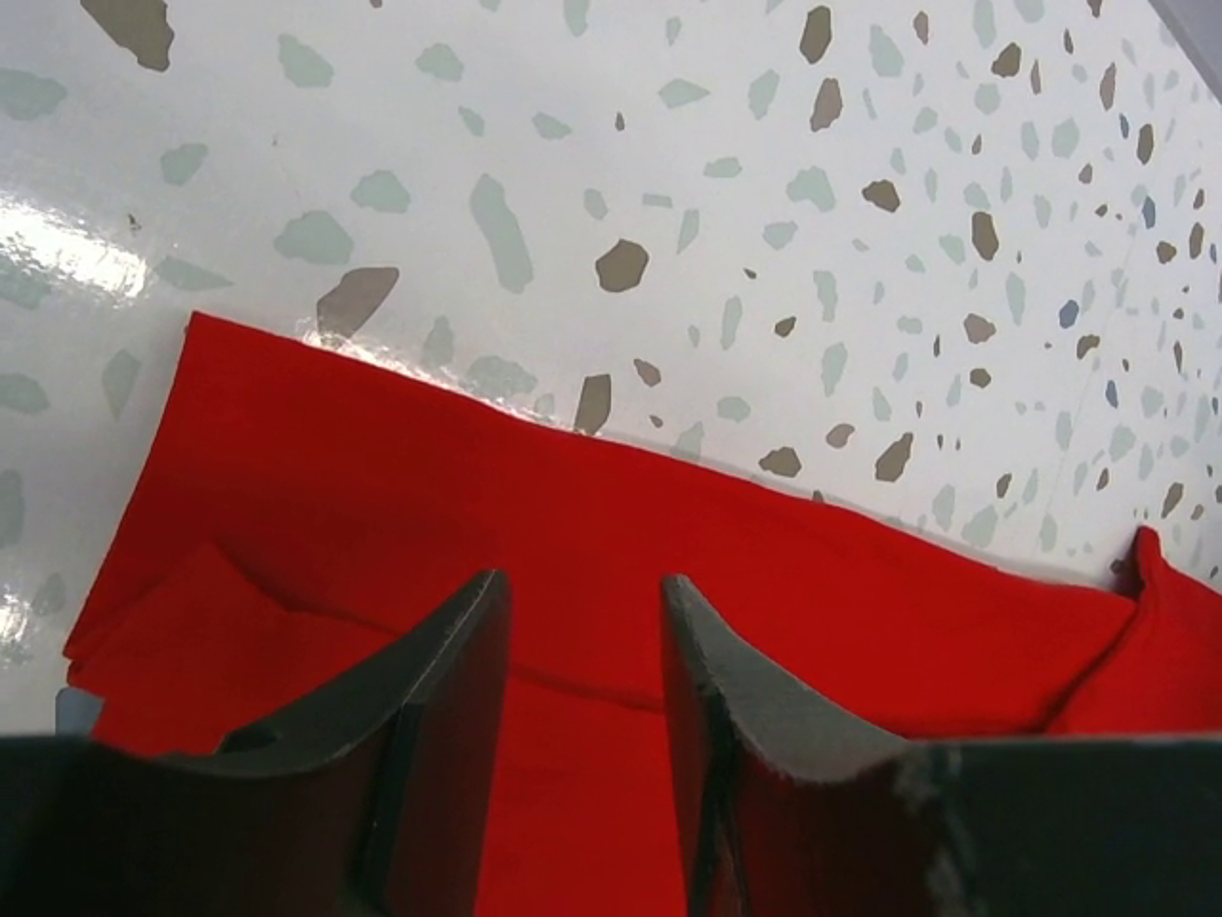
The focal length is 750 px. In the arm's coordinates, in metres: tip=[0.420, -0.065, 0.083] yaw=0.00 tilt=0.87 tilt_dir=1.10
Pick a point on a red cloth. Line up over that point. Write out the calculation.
Red cloth: pixel (358, 486)
Spot straight below the gripper: (474, 530)
Offset right in the picture ~ -0.031 m
Offset up in the picture ~ 0.015 m
Picture right, in the arm's axes = (cos(yaw), sin(yaw)) = (cos(0.00), sin(0.00)) = (1.000, 0.000)
Picture up, in the arm's axes = (-sin(yaw), cos(yaw)) = (0.000, 1.000)
Move = offset right * picture right + offset up * picture up = -0.031 * (1.000, 0.000) + 0.015 * (0.000, 1.000) = (-0.031, 0.015) m
Goal = tip + move = (0.420, -0.065) + (-0.031, 0.015) = (0.389, -0.050) m
Length of the move = sqrt((-0.031)**2 + 0.015**2) = 0.034 m
Lined up to begin with (within 0.02 m)? 0.034 >= 0.02, so no
